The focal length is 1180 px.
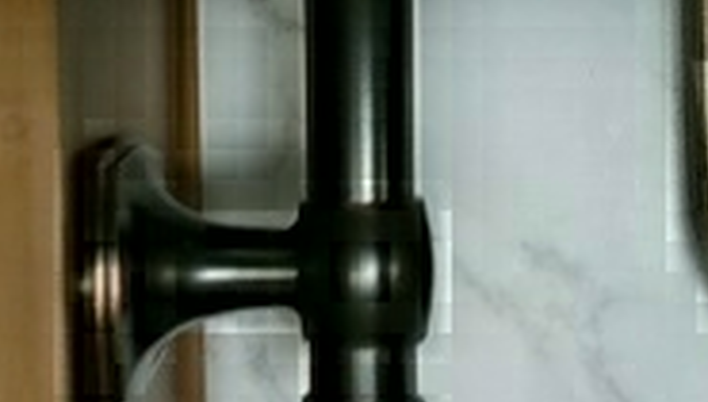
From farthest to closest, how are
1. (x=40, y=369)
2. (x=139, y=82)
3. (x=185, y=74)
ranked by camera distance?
(x=185, y=74)
(x=139, y=82)
(x=40, y=369)

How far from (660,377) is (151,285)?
0.149m

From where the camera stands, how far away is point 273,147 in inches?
12.23

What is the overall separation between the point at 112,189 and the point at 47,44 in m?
0.039

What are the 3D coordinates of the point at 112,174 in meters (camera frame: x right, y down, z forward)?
(-0.044, -0.005, 0.215)

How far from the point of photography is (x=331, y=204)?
0.228 m

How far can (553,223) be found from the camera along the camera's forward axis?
30.9 cm

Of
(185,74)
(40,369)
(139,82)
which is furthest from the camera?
(185,74)

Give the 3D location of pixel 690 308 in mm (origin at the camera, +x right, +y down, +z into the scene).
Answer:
(84, 27, 309)

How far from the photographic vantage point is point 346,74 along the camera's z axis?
0.740ft

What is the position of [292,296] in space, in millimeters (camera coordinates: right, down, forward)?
(-12, 19, 232)

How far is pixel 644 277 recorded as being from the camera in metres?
0.309

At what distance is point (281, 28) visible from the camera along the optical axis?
0.308m

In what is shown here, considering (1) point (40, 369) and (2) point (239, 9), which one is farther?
(2) point (239, 9)

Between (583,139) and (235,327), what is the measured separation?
103mm

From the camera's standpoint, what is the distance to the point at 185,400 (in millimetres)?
300

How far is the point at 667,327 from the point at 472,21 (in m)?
0.092

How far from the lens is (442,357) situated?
31.4 cm

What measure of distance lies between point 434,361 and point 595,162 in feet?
0.216

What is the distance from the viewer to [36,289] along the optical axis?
0.610 feet

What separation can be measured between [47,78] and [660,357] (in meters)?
0.188

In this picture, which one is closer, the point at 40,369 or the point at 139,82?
the point at 40,369
